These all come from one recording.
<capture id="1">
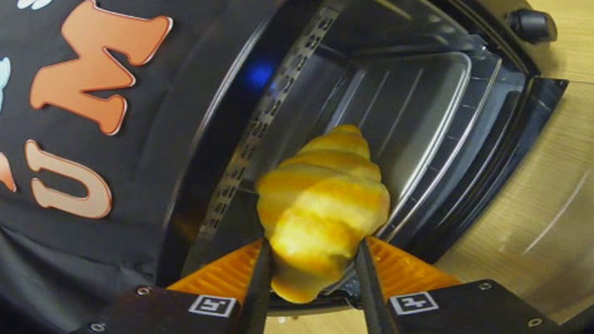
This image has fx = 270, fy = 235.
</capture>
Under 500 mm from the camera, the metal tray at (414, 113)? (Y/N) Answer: Y
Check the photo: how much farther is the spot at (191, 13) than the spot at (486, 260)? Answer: 232 mm
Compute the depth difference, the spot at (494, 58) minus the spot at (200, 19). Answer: -262 mm
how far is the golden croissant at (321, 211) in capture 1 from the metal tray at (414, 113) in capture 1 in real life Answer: 130 mm
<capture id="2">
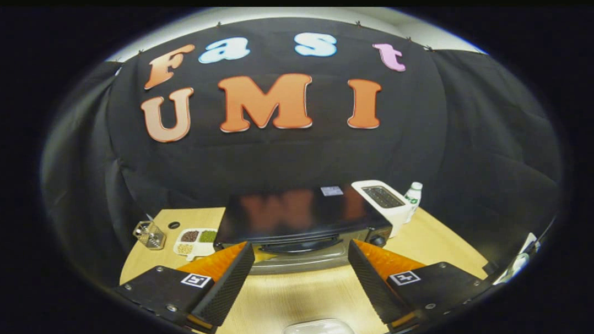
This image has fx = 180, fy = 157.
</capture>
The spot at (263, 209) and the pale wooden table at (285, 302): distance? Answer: 269 mm
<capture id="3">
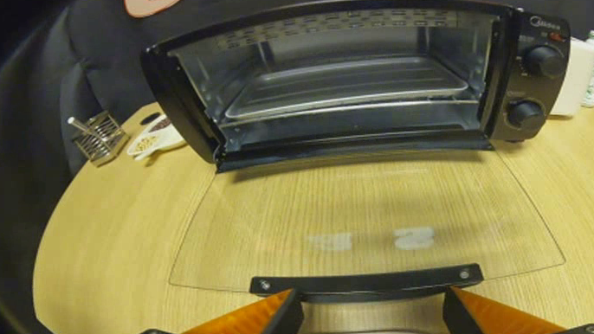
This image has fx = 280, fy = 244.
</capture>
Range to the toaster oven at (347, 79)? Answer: 312 mm
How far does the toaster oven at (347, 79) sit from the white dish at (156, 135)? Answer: 368 mm
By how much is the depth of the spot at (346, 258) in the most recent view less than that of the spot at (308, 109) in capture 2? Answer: 450 mm
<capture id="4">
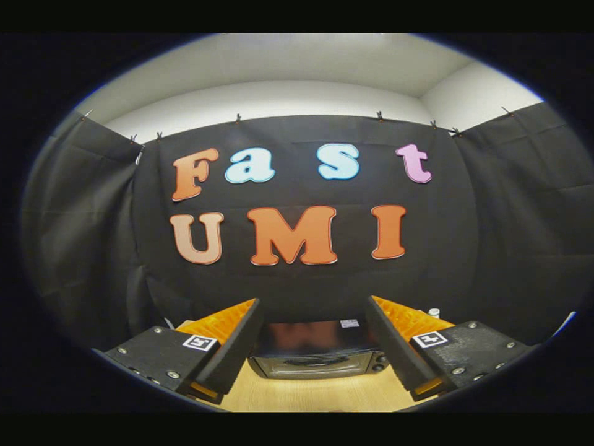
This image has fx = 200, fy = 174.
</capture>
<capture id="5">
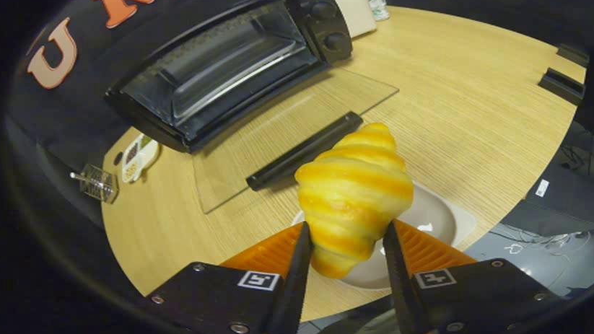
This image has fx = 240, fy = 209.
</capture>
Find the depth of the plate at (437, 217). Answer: 193 mm
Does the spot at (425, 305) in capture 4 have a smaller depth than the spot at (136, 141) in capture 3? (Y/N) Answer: N
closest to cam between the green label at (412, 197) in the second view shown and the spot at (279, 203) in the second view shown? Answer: the spot at (279, 203) in the second view shown
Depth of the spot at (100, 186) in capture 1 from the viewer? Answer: 551 mm
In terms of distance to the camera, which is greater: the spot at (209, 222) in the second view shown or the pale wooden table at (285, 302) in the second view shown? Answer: the spot at (209, 222) in the second view shown
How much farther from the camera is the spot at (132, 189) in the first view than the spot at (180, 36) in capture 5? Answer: 344 mm
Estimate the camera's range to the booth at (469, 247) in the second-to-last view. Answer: 772 mm
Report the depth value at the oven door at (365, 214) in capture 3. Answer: 245 mm
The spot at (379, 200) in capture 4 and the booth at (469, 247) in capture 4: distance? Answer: 603 mm
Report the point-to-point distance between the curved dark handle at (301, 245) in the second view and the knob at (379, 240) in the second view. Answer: 162 mm
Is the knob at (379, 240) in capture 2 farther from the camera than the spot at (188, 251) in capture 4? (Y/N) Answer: N
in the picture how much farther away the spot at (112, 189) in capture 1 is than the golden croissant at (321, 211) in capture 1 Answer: 439 mm
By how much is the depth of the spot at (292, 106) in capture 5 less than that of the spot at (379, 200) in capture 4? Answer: 467 mm
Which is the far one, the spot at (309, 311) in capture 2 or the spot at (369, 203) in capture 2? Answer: the spot at (369, 203) in capture 2
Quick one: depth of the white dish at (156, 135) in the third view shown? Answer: 487 mm
